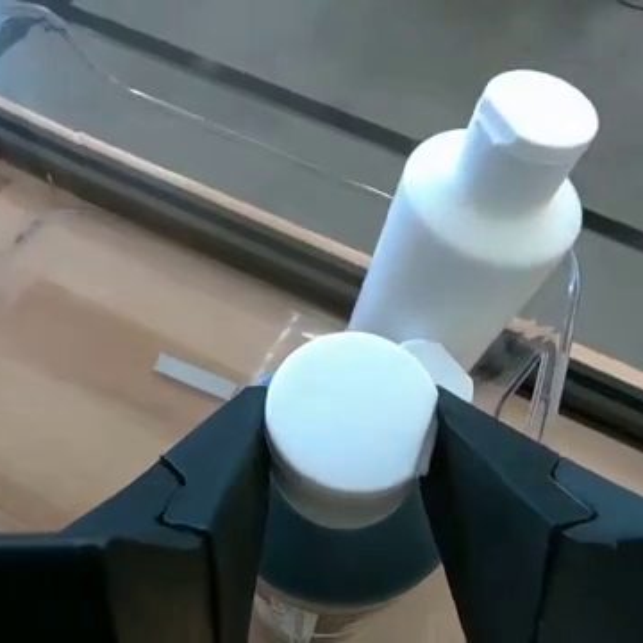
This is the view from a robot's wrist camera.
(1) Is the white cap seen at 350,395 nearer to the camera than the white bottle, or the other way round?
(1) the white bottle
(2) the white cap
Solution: 2
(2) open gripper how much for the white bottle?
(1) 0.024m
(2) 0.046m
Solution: 2
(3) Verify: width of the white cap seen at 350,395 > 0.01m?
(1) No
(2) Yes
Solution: 2
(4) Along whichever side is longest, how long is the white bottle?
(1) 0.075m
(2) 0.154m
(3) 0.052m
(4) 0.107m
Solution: 1
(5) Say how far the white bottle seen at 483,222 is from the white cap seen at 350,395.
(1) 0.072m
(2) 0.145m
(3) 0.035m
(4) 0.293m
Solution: 1
